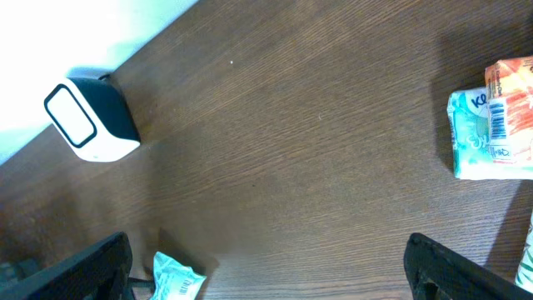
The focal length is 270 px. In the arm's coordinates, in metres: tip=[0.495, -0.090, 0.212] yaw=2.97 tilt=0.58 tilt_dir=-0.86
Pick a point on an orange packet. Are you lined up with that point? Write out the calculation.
Orange packet: pixel (510, 74)
Going straight down, the gripper lands at: (357, 169)
Gap right in the picture ≈ 0.107 m
Gap up in the picture ≈ 0.080 m
Picture right, in the arm's axes = (cos(yaw), sin(yaw)) = (cos(2.97), sin(2.97)) = (-0.985, 0.171)
Picture up, in the arm's axes = (-sin(yaw), cos(yaw)) = (-0.171, -0.985)
Move = gap right × picture right + gap up × picture up = 0.107 × (-0.985, 0.171) + 0.080 × (-0.171, -0.985) = (-0.119, -0.061) m
New position = tip + move = (0.495, -0.090) + (-0.119, -0.061) = (0.376, -0.151) m
Length of the move = √((-0.119)² + (-0.061)²) = 0.134 m
Lined up (within 0.02 m)? 0.134 ≥ 0.02, so no
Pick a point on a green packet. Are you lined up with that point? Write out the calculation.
Green packet: pixel (475, 166)
Going straight down, the gripper lands at: (357, 169)
Gap right in the picture ≈ 0.096 m
Gap up in the picture ≈ 0.013 m
Picture right, in the arm's axes = (cos(yaw), sin(yaw)) = (cos(2.97), sin(2.97)) = (-0.985, 0.171)
Picture up, in the arm's axes = (-sin(yaw), cos(yaw)) = (-0.171, -0.985)
Move = gap right × picture right + gap up × picture up = 0.096 × (-0.985, 0.171) + 0.013 × (-0.171, -0.985) = (-0.097, 0.004) m
New position = tip + move = (0.495, -0.090) + (-0.097, 0.004) = (0.398, -0.086) m
Length of the move = √((-0.097)² + 0.004²) = 0.097 m
Lined up (within 0.02 m)? 0.097 ≥ 0.02, so no
